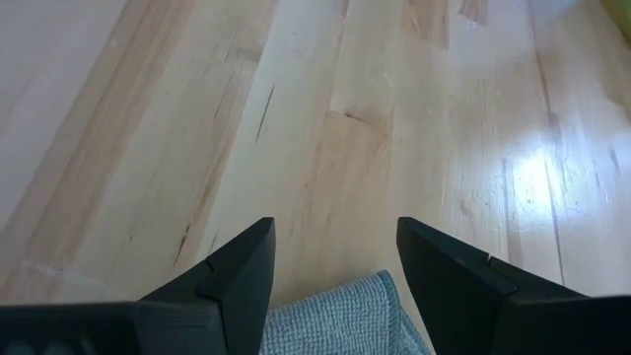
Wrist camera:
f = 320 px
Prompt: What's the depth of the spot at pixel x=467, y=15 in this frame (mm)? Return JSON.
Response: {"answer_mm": 276}

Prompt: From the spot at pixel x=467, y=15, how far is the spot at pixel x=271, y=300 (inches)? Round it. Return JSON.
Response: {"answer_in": 11}

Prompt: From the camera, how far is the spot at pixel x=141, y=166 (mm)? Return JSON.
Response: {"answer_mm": 145}

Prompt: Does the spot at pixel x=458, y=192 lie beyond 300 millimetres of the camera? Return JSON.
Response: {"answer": false}

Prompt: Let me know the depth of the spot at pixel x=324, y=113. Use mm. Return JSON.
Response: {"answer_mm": 189}

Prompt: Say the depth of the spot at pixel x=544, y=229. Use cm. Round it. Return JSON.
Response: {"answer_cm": 22}

